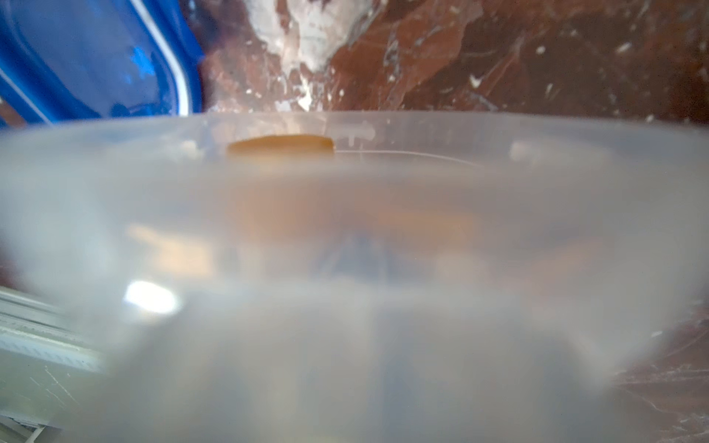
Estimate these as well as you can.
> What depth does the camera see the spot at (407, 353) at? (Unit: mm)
63 mm
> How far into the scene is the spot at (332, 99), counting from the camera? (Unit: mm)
97 mm
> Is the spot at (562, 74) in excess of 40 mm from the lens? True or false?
True
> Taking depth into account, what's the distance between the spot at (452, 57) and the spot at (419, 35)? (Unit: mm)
13 mm
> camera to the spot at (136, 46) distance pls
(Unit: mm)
92 mm
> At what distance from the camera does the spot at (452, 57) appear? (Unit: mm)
85 mm
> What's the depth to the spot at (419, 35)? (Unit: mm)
82 mm
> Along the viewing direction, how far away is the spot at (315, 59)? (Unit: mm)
90 mm
